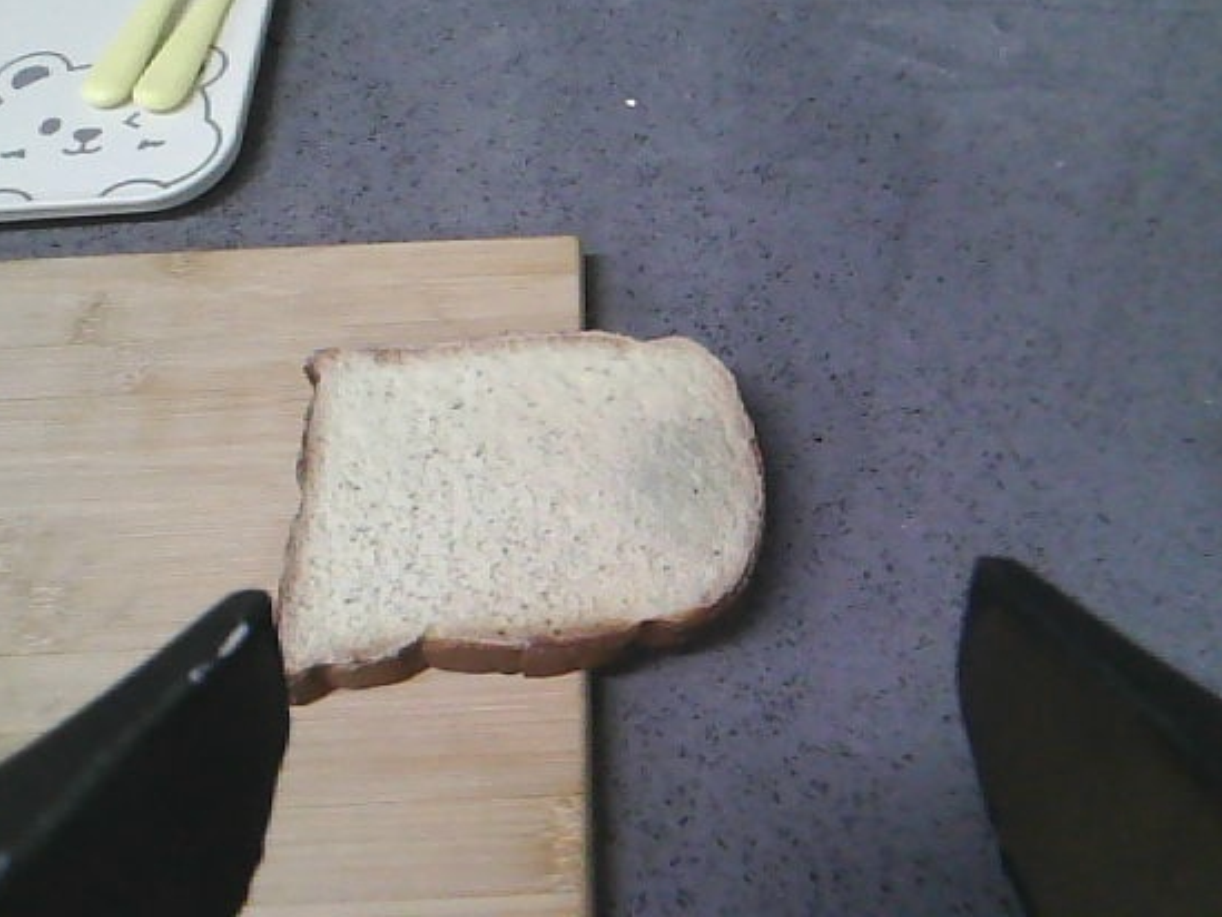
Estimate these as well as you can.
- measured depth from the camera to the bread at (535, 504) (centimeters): 32.4
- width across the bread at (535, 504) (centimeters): 13.8
